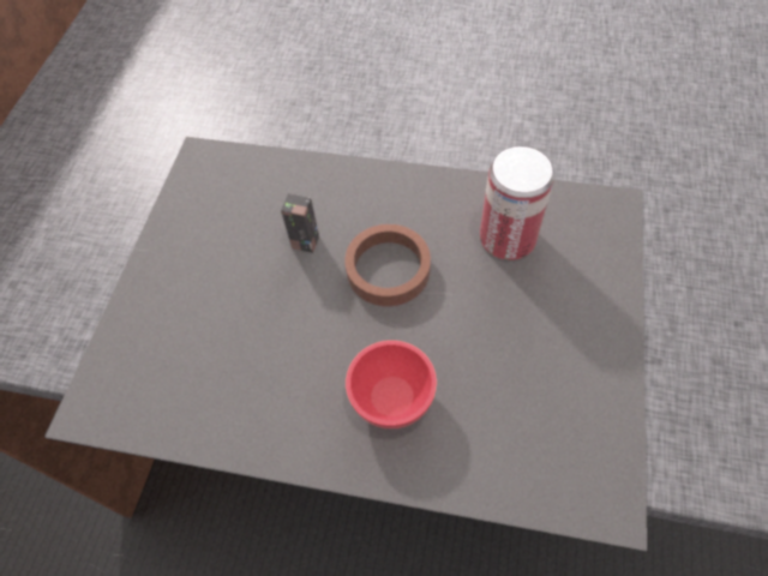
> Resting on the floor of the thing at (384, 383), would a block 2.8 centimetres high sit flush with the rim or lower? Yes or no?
yes
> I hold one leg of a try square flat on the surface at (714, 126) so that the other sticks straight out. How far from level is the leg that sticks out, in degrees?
90
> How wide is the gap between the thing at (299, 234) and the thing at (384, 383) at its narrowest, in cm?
16.0
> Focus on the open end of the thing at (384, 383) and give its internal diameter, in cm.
7.9
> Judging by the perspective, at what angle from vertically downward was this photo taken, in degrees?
31
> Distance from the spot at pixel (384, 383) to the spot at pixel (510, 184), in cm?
23.8
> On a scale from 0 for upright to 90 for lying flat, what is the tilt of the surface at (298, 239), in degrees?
0
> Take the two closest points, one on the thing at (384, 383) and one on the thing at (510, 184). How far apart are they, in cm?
16.2
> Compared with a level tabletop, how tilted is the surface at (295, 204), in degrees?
0
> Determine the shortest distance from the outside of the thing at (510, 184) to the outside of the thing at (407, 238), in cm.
6.5
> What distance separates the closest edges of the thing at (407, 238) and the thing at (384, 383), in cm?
6.6
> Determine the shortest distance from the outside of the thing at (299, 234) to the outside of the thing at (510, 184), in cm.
18.9
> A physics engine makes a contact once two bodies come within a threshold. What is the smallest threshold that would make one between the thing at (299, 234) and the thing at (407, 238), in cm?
4.4
